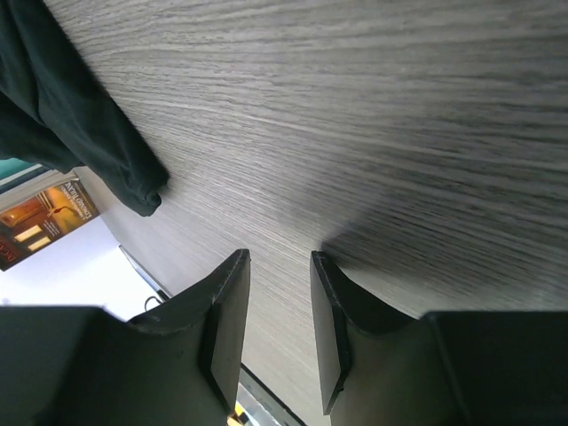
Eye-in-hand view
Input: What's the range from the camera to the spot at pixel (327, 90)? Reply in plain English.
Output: The depth of the spot at pixel (327, 90) is 3.7 inches.
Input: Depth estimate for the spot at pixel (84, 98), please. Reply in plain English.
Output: By my estimate, the spot at pixel (84, 98) is 9.1 inches from the camera.
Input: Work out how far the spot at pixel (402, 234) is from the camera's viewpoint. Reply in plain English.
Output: The spot at pixel (402, 234) is at a depth of 4.1 inches.
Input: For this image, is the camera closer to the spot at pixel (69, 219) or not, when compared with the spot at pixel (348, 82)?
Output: nope
